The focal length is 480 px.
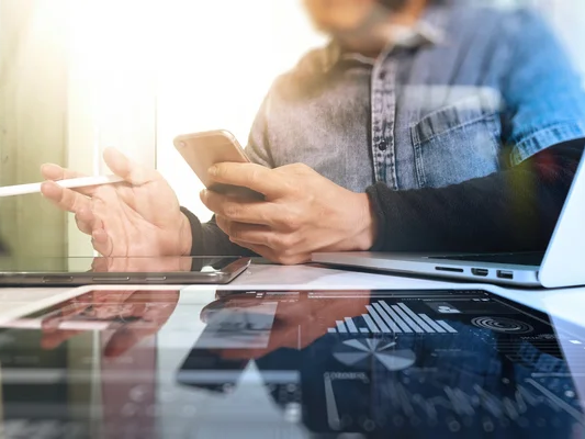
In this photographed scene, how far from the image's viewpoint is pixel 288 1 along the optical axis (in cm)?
109

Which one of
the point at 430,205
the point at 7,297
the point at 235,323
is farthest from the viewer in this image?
the point at 430,205

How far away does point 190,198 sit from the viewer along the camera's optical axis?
3.35 ft

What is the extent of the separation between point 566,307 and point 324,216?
45 centimetres

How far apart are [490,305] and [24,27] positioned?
3.78 feet

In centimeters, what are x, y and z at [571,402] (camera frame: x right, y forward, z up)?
(12, 20, -8)

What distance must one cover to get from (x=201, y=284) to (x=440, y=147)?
27.9 inches

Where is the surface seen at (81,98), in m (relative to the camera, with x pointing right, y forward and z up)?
(-0.48, 1.10, 0.28)

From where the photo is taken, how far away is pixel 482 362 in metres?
0.26

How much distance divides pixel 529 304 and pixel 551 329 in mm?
104

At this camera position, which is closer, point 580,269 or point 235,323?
point 235,323

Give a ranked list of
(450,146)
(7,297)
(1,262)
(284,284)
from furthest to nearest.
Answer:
(450,146)
(1,262)
(284,284)
(7,297)

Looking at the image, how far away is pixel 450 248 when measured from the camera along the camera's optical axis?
918mm

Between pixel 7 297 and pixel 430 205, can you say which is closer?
pixel 7 297

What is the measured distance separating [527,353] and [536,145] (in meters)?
0.88

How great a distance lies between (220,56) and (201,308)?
32.6 inches

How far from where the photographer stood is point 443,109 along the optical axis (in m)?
1.07

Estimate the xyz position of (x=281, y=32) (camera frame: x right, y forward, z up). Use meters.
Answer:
(-0.02, 1.09, 0.42)

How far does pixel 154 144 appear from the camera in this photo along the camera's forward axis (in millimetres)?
1071

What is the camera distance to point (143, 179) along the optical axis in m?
1.02

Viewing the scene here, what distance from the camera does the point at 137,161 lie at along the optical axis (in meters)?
1.07

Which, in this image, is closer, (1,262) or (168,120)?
(1,262)

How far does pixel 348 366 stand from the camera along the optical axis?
248 millimetres
